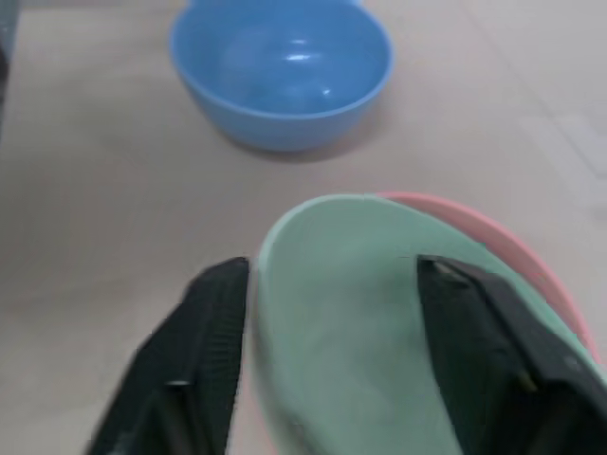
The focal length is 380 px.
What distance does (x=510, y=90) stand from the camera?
327mm

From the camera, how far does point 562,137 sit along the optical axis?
304mm

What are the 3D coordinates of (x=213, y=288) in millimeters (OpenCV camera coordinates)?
(-18, 13, 78)

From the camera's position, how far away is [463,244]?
0.143 m

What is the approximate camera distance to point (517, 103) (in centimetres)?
31.9

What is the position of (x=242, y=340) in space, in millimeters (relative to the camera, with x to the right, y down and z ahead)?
(-13, 26, 85)

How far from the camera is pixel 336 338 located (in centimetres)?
11.3

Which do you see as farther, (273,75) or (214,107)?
(273,75)

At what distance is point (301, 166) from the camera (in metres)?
0.251

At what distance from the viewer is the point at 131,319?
0.194 metres

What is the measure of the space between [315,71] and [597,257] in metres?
0.230

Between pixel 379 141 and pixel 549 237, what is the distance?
131 millimetres

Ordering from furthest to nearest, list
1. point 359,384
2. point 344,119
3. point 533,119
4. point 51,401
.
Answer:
point 533,119
point 344,119
point 51,401
point 359,384

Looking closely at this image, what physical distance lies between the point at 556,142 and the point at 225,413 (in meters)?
0.336

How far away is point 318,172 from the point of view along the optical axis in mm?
249

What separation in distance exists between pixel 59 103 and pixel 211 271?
24.8 centimetres

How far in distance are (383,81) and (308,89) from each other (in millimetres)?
66

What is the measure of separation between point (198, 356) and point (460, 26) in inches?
16.34

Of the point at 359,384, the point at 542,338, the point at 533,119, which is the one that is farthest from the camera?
the point at 533,119

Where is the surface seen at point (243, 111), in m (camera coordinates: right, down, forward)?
(-0.030, -0.063, 0.201)

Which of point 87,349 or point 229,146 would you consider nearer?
point 87,349

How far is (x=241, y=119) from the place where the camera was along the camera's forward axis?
21.0cm

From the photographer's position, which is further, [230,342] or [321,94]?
[321,94]
